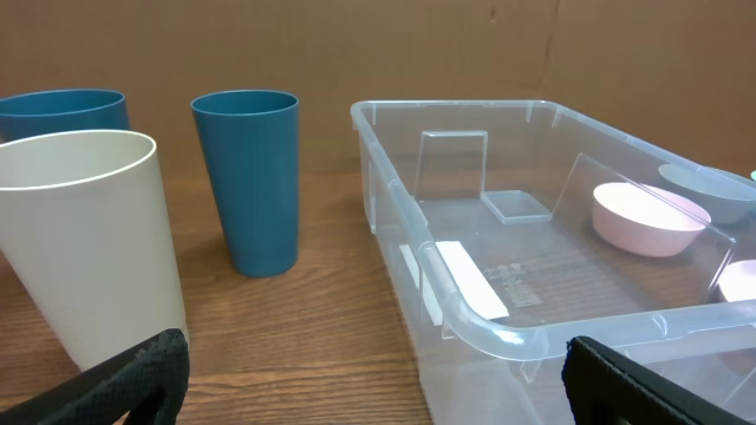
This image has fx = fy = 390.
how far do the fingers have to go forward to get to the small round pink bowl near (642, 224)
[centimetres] Roughly 25.8 centimetres ahead of the tips.
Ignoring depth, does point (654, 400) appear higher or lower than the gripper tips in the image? Point (654, 400) is lower in the image.
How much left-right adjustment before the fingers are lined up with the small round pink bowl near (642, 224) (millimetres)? 256 millimetres to the right, more or less.
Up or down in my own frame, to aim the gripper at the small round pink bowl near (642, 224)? Move the gripper down.
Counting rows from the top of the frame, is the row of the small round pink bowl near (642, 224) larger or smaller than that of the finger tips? The row number is smaller for the small round pink bowl near (642, 224).
